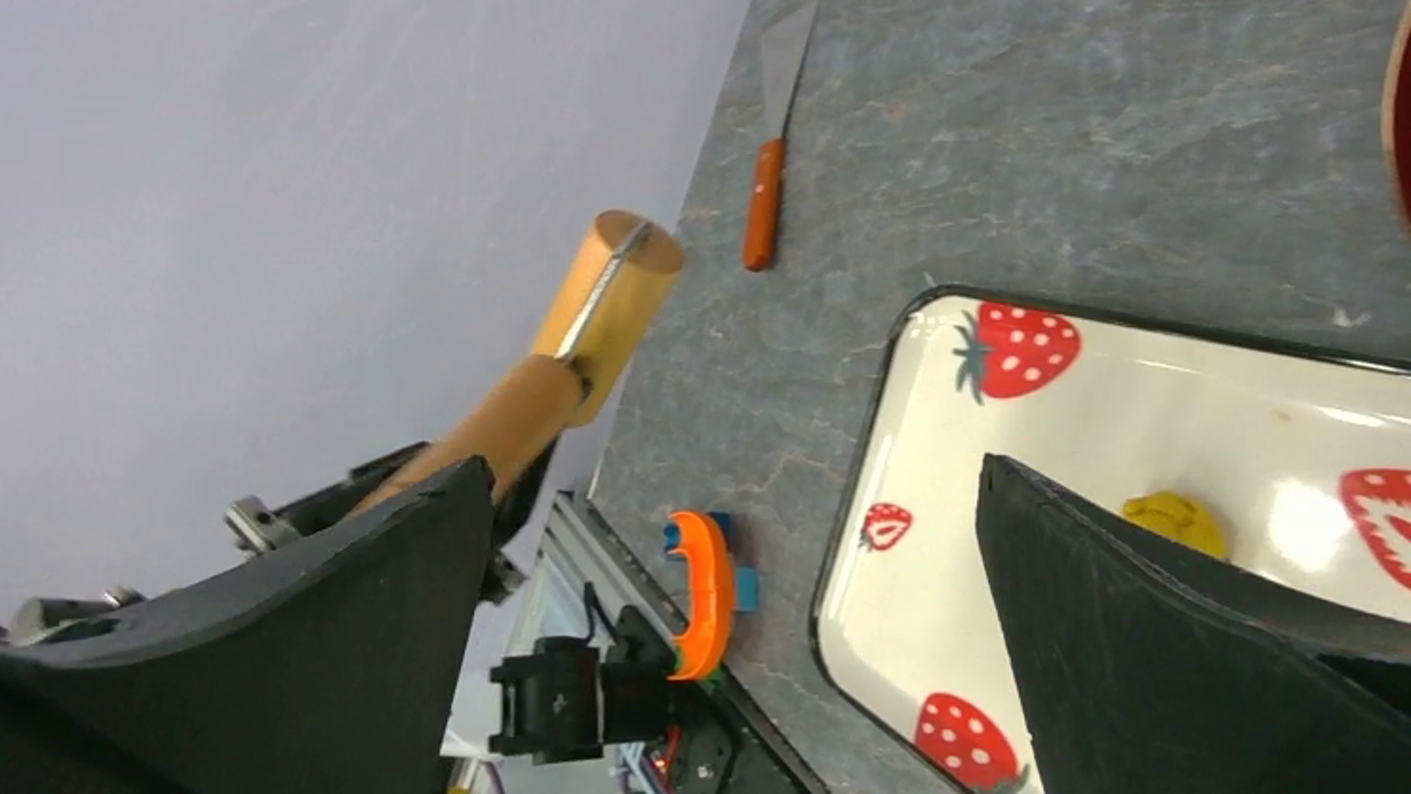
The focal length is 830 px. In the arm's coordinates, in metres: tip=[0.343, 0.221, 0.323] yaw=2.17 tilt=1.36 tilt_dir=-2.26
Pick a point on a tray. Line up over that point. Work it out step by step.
Tray: at (1364, 469)
Where the gripper would land: (1342, 576)
Error right in the image ≈ 0.017 m
Error up in the image ≈ 0.041 m
Image right, in the arm's axes = (cos(yaw), sin(yaw)) = (cos(2.17), sin(2.17)) = (-0.564, 0.826)
Image up, in the arm's axes = (-sin(yaw), cos(yaw)) = (-0.826, -0.564)
Move = error right * image right + error up * image up = 0.017 * (-0.564, 0.826) + 0.041 * (-0.826, -0.564) = (-0.043, -0.009) m
Target = tip + move = (0.343, 0.221) + (-0.043, -0.009) = (0.300, 0.212) m
Distance to move = sqrt((-0.043)^2 + (-0.009)^2) = 0.044 m
Already lined up (within 0.02 m)? 0.044 >= 0.02, so no
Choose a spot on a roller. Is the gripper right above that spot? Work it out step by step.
Roller: at (551, 393)
Where the gripper would land: (1342, 576)
Error right in the image ≈ -0.149 m
Error up in the image ≈ 0.060 m
Image right, in the arm's axes = (cos(yaw), sin(yaw)) = (cos(2.17), sin(2.17)) = (-0.564, 0.826)
Image up, in the arm's axes = (-sin(yaw), cos(yaw)) = (-0.826, -0.564)
Move = error right * image right + error up * image up = -0.149 * (-0.564, 0.826) + 0.060 * (-0.826, -0.564) = (0.034, -0.157) m
Target = tip + move = (0.343, 0.221) + (0.034, -0.157) = (0.377, 0.064) m
Distance to move = sqrt(0.034^2 + (-0.157)^2) = 0.161 m
Lined up (within 0.02 m)? 0.161 >= 0.02, so no
